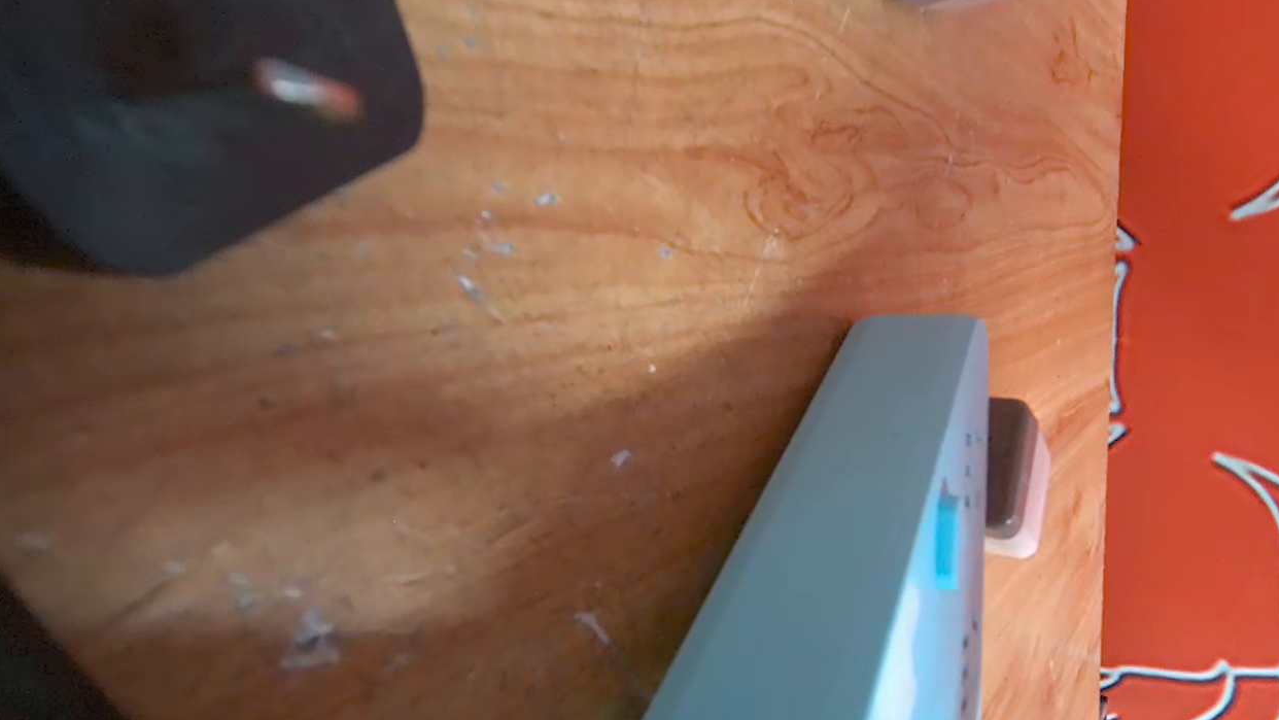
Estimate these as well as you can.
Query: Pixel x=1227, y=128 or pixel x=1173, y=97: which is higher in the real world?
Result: Pixel x=1227, y=128.
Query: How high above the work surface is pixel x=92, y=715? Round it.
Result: 0 inches.
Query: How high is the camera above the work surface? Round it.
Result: 3 inches.
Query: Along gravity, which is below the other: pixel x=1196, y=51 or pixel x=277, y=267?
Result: Pixel x=277, y=267.
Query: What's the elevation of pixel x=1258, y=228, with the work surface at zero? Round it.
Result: 3 inches.
